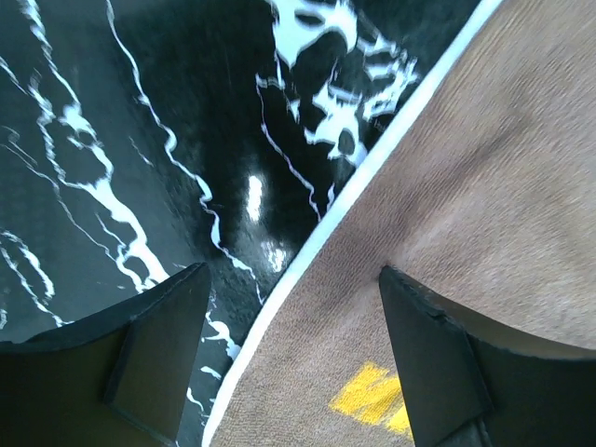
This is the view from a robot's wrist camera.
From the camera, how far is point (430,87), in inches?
about 4.9 in
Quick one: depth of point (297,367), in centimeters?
about 18.2 cm
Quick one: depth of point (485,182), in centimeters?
about 13.8 cm
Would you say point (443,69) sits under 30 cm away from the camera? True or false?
true
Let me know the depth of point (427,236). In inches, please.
about 5.8 in
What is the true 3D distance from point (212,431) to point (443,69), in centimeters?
about 21.5 cm
